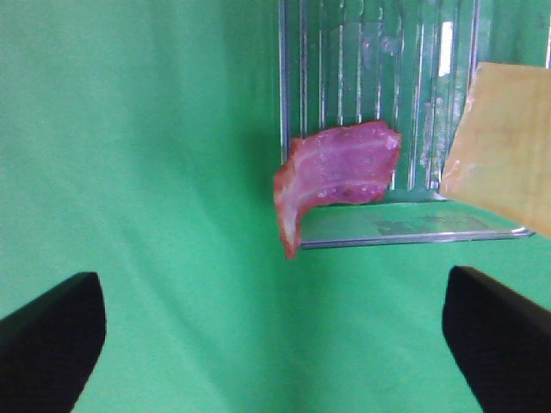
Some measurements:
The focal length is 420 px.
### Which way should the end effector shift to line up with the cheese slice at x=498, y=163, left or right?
right

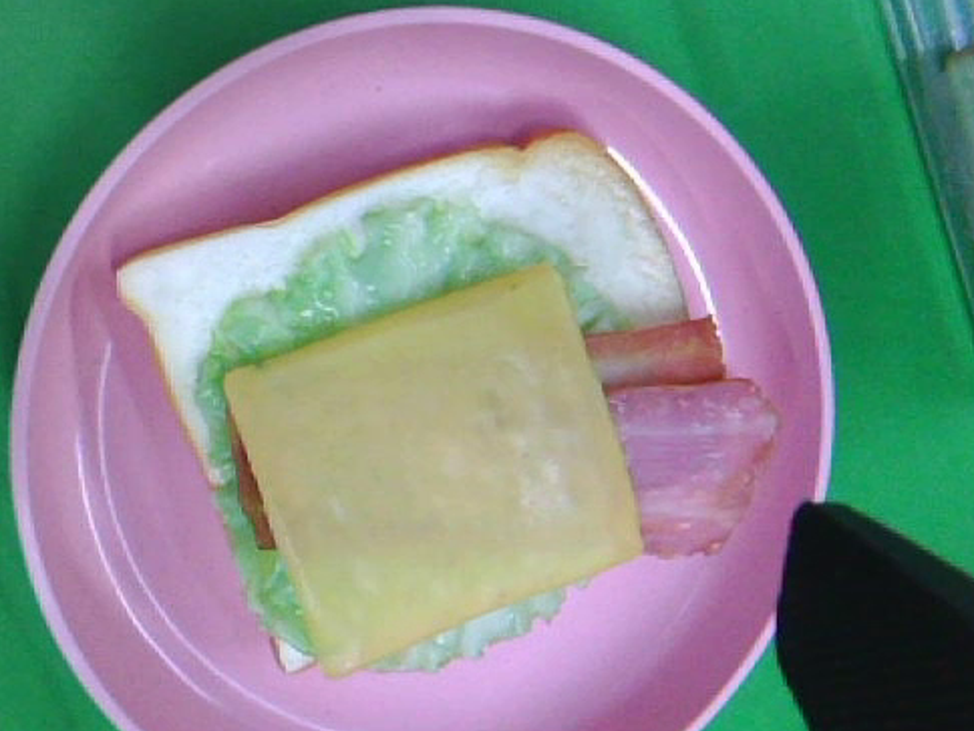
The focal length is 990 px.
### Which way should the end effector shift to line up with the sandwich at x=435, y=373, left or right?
right

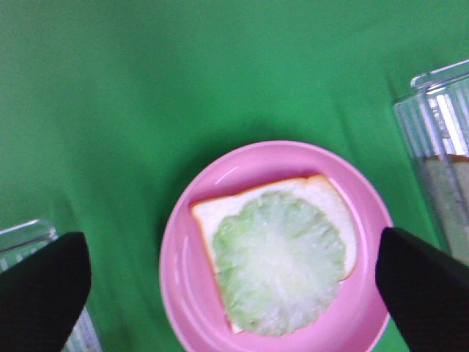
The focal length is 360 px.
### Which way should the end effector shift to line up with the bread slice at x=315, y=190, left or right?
right

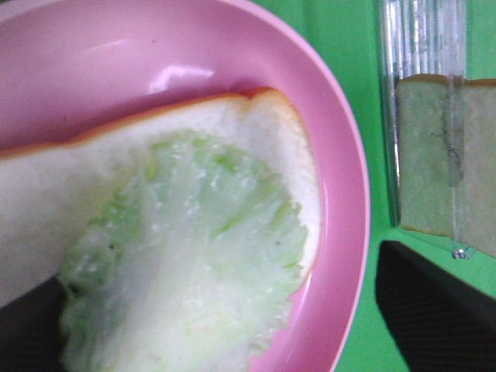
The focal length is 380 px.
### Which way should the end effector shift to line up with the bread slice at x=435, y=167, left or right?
right

